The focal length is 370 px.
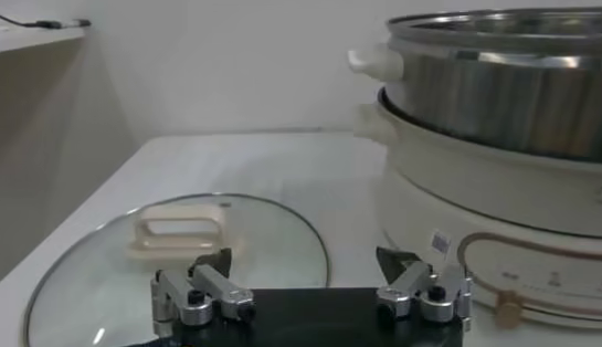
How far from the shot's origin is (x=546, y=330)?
31.1 centimetres

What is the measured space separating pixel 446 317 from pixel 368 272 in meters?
0.230

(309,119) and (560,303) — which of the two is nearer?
(560,303)

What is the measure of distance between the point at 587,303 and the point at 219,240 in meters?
0.305

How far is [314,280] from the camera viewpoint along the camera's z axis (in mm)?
364

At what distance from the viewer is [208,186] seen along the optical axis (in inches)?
21.65

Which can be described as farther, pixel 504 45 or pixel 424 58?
pixel 424 58

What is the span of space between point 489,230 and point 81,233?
0.455 m

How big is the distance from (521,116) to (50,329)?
1.365ft

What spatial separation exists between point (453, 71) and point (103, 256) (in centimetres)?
39.7

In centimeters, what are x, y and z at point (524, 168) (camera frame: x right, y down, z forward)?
(15.2, -0.3, 25.5)

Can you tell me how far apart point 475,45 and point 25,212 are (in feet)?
3.347

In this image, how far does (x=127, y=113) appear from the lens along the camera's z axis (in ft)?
2.428

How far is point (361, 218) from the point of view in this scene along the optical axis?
46.8 cm

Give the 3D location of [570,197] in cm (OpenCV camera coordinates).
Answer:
(18.0, 1.6, 25.1)

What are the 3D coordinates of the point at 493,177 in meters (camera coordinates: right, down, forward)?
(0.139, 0.003, 0.271)

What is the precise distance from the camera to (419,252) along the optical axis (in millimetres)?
349

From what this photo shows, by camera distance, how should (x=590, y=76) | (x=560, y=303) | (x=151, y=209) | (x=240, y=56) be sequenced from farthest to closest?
1. (x=240, y=56)
2. (x=151, y=209)
3. (x=560, y=303)
4. (x=590, y=76)

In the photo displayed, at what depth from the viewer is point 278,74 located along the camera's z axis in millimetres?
697

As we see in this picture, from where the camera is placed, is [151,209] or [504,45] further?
[151,209]

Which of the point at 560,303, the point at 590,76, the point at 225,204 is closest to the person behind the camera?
the point at 590,76

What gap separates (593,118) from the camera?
22.7 cm

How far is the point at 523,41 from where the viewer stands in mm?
230
